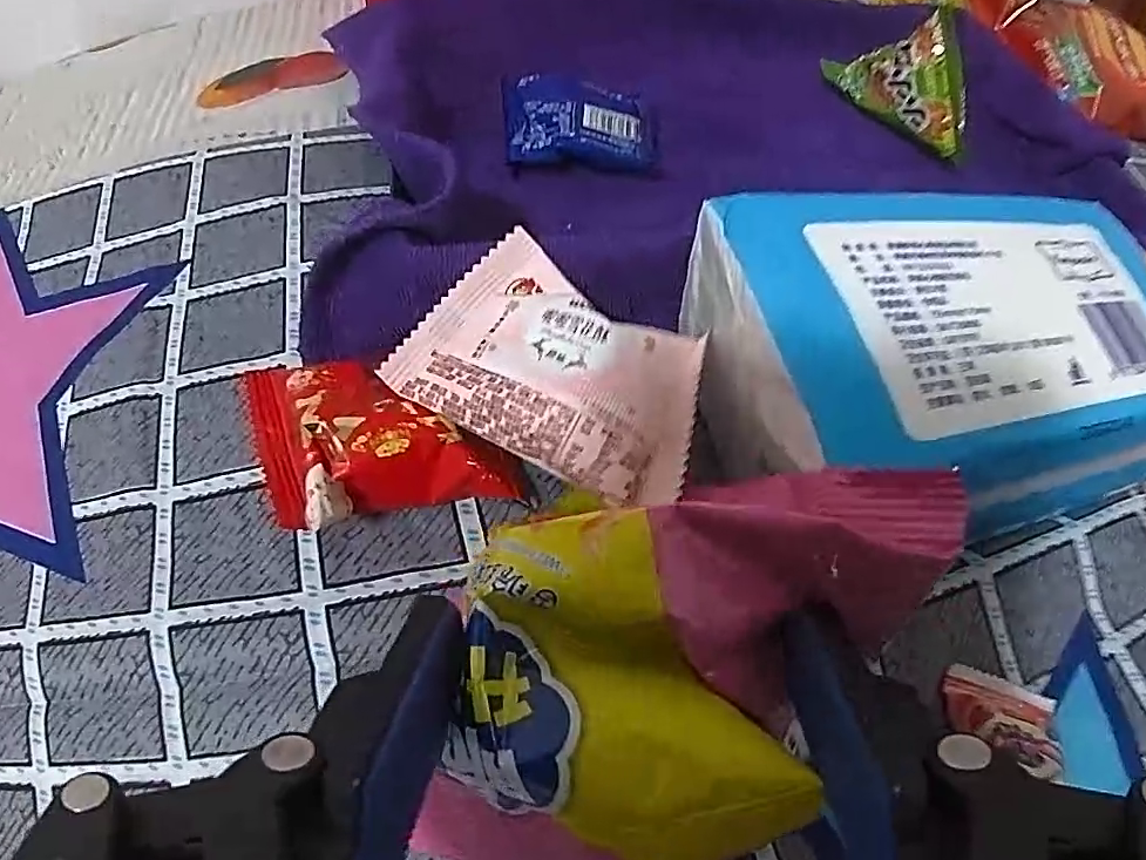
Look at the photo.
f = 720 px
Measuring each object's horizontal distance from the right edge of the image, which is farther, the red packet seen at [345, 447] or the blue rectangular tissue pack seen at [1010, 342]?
The red packet

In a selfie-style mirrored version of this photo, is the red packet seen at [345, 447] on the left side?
No

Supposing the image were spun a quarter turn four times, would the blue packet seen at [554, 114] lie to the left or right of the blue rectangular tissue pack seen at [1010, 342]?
Left

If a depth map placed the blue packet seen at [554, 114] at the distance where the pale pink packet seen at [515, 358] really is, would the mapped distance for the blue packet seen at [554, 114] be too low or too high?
Too low

